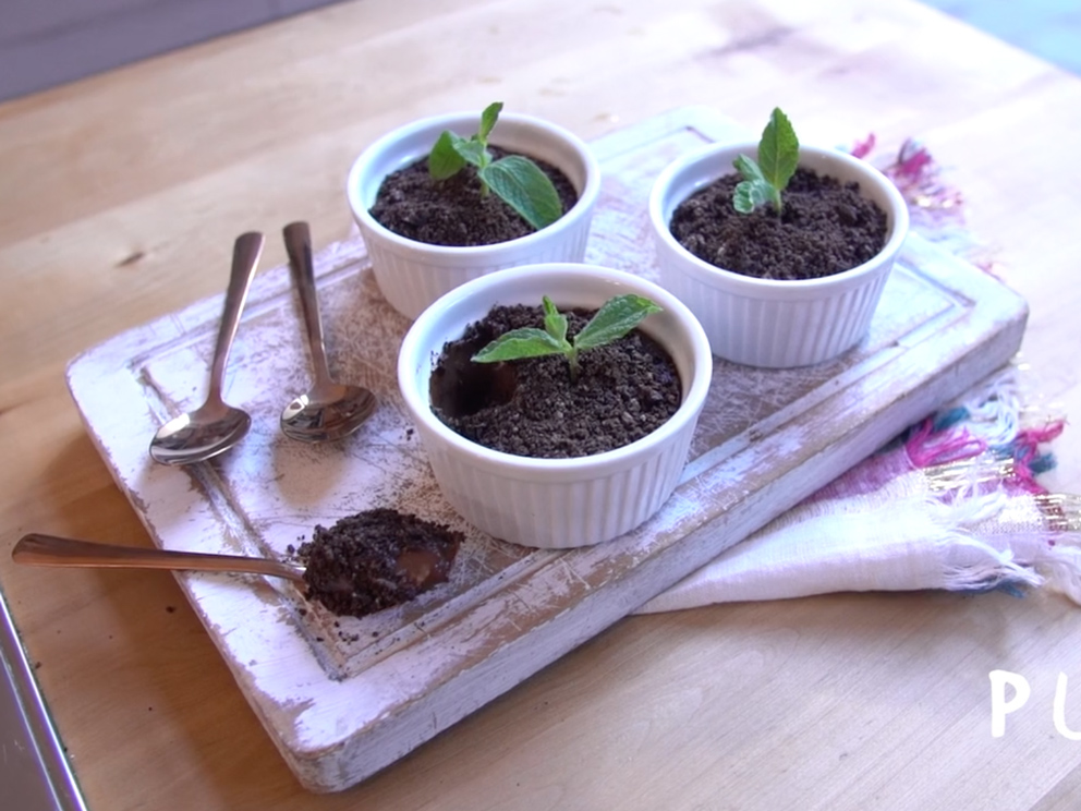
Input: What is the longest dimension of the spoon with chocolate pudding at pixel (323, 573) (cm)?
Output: Around 12.6 centimeters, longest side.
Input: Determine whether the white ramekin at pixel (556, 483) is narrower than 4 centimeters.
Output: No
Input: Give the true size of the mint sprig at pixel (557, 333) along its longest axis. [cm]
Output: 5.9 centimeters, roughly.
